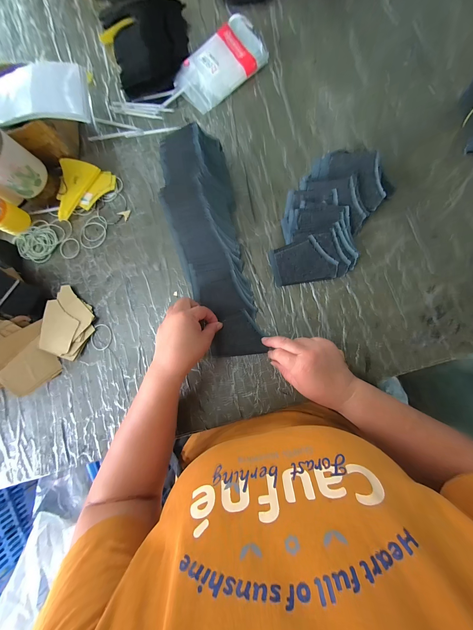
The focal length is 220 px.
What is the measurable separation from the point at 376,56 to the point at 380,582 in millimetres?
712

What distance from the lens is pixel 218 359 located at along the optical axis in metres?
0.38

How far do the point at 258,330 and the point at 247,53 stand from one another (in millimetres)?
518

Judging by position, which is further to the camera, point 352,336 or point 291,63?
point 291,63

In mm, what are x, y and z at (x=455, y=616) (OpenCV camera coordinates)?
(128, 176, 127)

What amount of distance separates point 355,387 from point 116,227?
1.642ft

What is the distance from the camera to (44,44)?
0.48 meters

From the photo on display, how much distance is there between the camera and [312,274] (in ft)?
1.22

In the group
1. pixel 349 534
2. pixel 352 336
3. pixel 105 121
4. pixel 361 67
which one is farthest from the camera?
pixel 105 121

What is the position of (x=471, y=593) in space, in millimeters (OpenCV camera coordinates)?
(146, 173, 135)

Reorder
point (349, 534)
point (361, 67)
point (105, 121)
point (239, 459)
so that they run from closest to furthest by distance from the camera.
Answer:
point (349, 534) → point (239, 459) → point (361, 67) → point (105, 121)

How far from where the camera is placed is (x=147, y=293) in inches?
16.11

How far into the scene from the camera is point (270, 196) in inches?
15.80

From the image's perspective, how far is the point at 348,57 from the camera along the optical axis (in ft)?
1.31

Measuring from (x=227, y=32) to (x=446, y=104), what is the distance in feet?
1.35

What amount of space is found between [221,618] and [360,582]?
0.10 meters

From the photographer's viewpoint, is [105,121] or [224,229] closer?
[224,229]

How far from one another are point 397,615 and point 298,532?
65 mm

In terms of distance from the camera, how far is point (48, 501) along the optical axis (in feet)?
2.14

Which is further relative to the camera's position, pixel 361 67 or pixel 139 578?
pixel 361 67

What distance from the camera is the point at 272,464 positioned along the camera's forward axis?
226mm

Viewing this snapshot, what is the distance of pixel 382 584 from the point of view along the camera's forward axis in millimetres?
144

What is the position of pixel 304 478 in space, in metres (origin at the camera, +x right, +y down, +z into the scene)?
(0.065, 0.157, 0.210)
